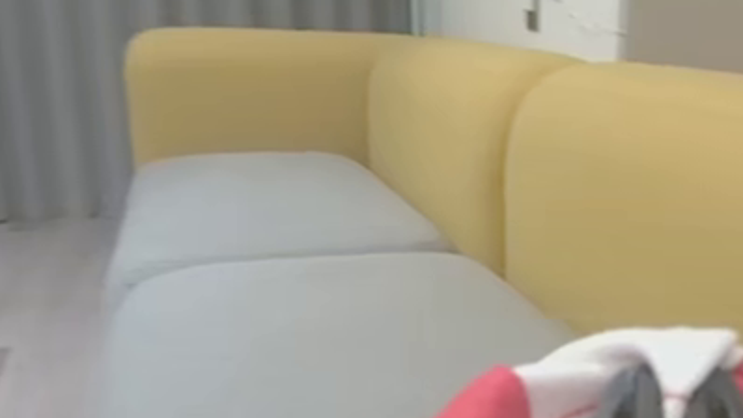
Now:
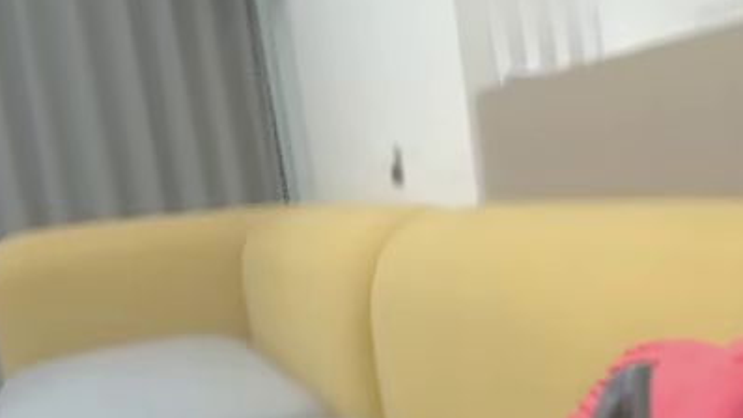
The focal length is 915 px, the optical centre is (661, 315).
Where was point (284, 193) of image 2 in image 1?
[409, 19]
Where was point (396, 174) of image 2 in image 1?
[531, 18]
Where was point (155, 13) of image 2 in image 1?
out of view
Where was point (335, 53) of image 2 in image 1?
out of view
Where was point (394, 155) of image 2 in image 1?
out of view
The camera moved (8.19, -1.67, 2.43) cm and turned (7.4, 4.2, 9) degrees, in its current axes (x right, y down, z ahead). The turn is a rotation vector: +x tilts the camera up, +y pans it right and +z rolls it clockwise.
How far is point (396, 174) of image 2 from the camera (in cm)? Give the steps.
In image 1: (531, 18)
Lens distortion: small
Corrected for the turn = (531, 18) rotated by (-7.4, -4.2, -9) degrees = (432, 169)
Parallax in x = 432 - 396 = 36 px
Pixels from centre = 432 - 661 = -229 px
Depth = (focal length * move right - pixels from centre * move ahead) / parallax = (915 * 8.19 - (-229) * 2.43) / 36 = (7493.85 - (-556.47)) / 36 = 8050.32 / 36 = 223.6 cm
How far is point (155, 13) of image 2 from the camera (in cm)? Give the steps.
In image 1: out of view, so can't triangulate
Estimated depth ≈ 315.4 cm
